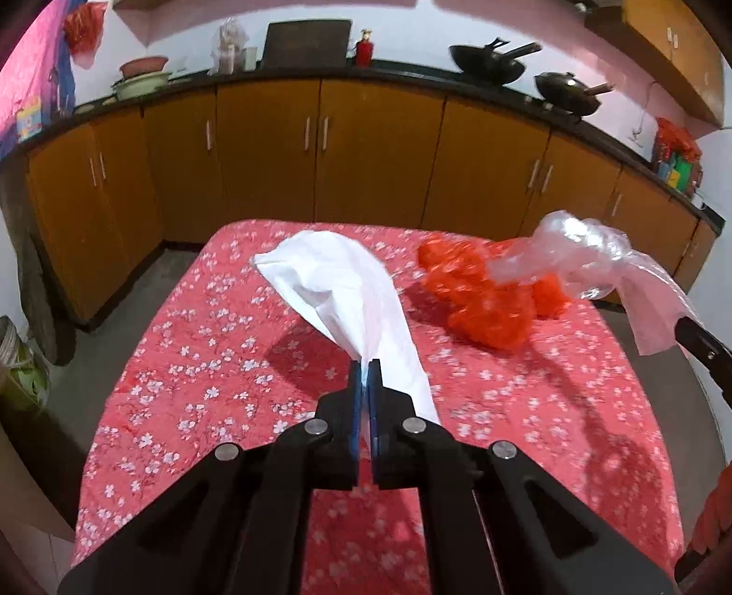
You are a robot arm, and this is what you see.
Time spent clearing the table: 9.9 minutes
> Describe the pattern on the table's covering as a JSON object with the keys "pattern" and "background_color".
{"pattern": "small white flowers", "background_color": "red-pink"}
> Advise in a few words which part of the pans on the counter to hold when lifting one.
Grip it by the handle
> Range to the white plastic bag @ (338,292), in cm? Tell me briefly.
That's 13.0 cm.
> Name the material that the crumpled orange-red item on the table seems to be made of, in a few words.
Thin plastic
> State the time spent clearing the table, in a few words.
9.9 minutes
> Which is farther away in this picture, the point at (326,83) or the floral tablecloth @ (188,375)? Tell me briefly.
The point at (326,83) is deeper.
